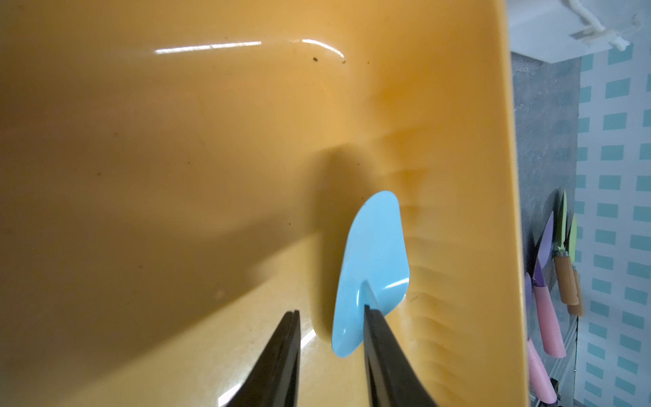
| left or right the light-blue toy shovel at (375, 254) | right |
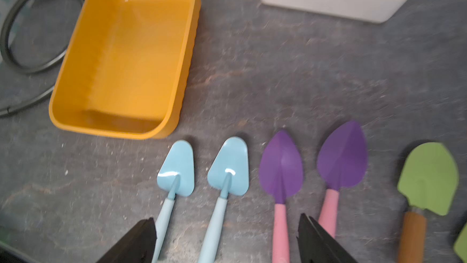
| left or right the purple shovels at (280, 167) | right |
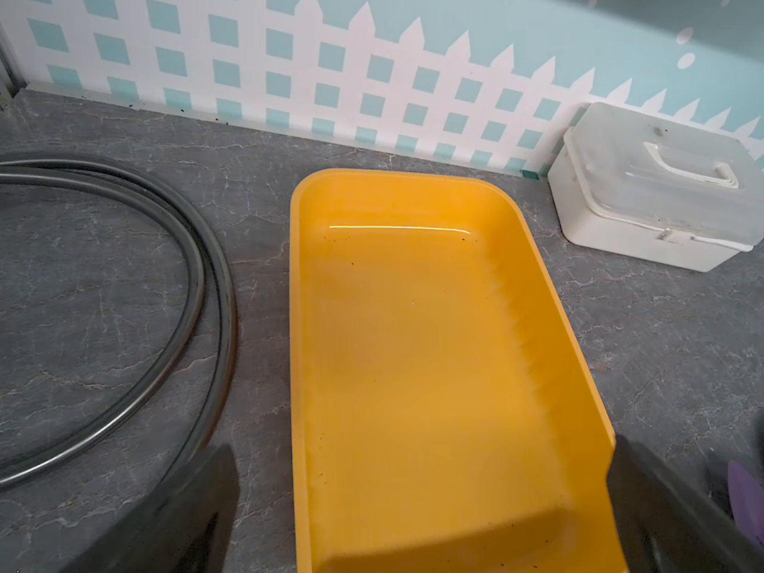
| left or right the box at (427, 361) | right |
